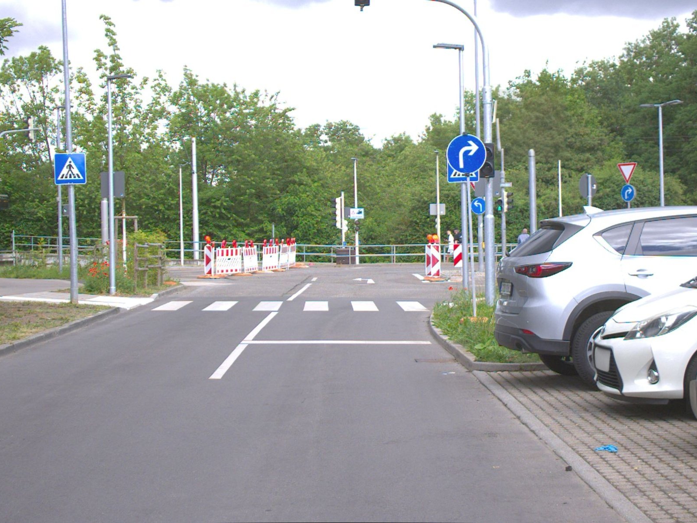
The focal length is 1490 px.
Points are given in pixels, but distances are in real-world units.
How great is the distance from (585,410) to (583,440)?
187cm

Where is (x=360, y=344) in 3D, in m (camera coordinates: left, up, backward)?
(-0.17, -1.16, -20.92)

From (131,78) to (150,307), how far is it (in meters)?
10.4

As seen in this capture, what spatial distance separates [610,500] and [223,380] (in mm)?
7720

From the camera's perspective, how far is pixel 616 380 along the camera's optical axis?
12.1 metres

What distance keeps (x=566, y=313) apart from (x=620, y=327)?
1.73m

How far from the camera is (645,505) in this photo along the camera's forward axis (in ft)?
27.3

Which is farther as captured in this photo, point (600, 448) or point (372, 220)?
point (372, 220)

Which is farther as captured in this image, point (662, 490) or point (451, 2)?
point (451, 2)

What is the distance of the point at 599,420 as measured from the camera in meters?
12.0

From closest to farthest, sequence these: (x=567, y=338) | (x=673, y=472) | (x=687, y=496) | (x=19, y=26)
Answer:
(x=687, y=496), (x=673, y=472), (x=567, y=338), (x=19, y=26)

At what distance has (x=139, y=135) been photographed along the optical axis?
1573 inches

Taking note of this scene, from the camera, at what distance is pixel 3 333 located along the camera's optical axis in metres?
21.2

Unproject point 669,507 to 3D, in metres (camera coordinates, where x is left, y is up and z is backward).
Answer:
(-1.75, -1.33, -8.18)

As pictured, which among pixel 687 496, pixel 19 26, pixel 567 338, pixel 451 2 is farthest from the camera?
pixel 451 2

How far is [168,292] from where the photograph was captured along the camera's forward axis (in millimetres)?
36368

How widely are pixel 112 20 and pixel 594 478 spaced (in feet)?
106

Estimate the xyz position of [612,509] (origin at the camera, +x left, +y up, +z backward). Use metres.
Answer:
(-1.46, -1.36, -8.29)

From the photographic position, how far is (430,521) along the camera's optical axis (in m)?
7.95

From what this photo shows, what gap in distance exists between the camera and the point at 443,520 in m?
8.04

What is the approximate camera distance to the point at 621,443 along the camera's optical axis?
10.6 m

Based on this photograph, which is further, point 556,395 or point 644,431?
point 556,395

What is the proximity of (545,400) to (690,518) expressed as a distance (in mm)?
5774
